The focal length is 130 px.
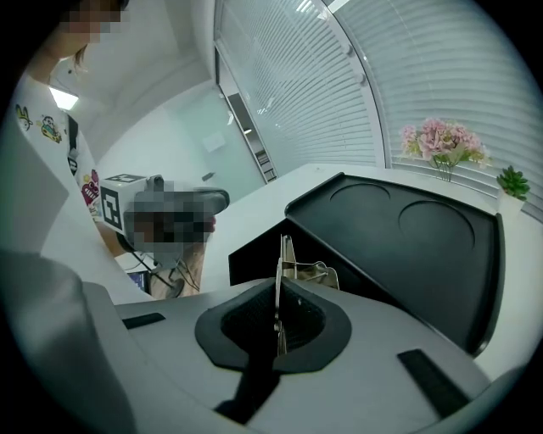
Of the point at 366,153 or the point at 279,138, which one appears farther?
the point at 279,138

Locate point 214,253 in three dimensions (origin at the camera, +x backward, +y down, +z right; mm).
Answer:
(-320, 101, -166)

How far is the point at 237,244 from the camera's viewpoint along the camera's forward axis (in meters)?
0.308

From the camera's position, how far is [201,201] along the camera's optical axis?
144 millimetres

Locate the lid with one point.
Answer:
(407, 247)

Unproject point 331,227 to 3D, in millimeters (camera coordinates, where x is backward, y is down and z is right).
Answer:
(-139, 14, 64)

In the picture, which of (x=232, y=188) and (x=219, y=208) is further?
(x=232, y=188)

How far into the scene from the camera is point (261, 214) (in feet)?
1.287

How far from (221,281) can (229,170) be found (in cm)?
201.8

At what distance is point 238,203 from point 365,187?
503 millimetres

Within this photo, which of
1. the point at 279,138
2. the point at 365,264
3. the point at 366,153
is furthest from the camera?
the point at 279,138

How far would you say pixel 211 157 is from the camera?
5.861 feet

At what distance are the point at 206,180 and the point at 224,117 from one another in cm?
106.0

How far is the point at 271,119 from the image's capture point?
2.674 ft

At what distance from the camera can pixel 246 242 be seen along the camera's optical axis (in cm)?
30.3

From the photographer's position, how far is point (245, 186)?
2113 millimetres

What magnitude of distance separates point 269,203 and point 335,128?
0.395 metres

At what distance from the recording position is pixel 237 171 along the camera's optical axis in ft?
6.521
